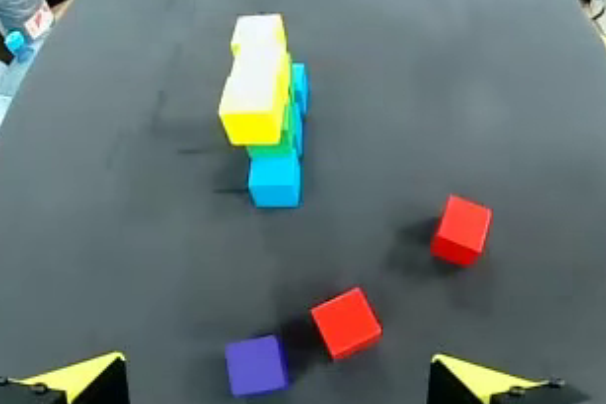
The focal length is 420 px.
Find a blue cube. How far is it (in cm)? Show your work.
Location: (271, 172)
Edges: (249, 180), (301, 180)
Size in pixels = 301 − 249 = 52 px
Actual size ≈ 3.4 cm
Distance from the camera = focal length × actual size / size in pixels = 420 × 3.4 / 52 = 27.5 cm
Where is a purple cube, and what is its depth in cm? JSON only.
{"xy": [253, 359], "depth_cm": 22.1}
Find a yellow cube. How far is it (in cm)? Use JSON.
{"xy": [259, 28], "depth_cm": 25.7}
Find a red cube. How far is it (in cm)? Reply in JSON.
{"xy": [464, 221], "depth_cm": 23.9}
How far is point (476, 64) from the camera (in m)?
0.332
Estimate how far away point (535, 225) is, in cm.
25.7
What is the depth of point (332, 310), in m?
0.228
